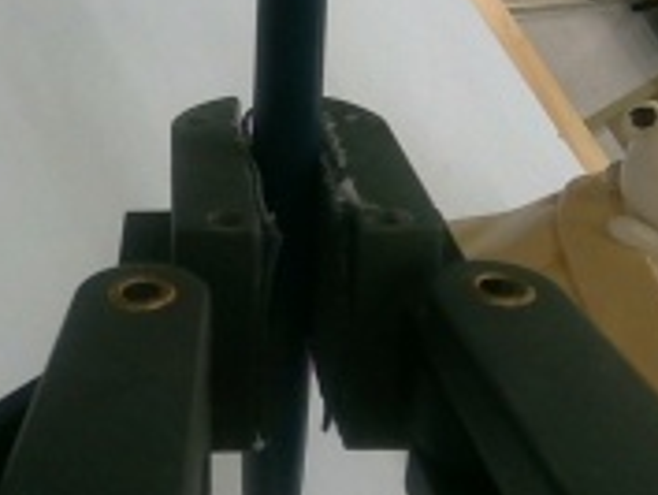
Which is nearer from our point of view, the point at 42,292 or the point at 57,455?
the point at 57,455

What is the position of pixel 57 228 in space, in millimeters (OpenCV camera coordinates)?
(-63, -4, 181)

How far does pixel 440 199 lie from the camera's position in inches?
12.11

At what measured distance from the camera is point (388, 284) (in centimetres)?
8.1

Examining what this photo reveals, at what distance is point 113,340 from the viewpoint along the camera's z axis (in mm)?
66

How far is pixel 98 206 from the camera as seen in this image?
19.3cm

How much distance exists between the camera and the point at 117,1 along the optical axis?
0.229 meters

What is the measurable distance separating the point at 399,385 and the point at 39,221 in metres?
0.121

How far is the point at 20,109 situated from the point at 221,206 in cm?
12.5

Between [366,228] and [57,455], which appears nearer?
[57,455]

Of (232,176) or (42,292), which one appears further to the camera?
(42,292)

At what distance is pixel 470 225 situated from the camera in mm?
250

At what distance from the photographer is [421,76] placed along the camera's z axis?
1.128 ft

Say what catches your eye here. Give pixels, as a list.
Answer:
- dark blue pencil (288, 27)

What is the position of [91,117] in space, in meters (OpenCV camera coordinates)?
(-0.062, -0.034, 0.203)

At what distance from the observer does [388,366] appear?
0.272 ft
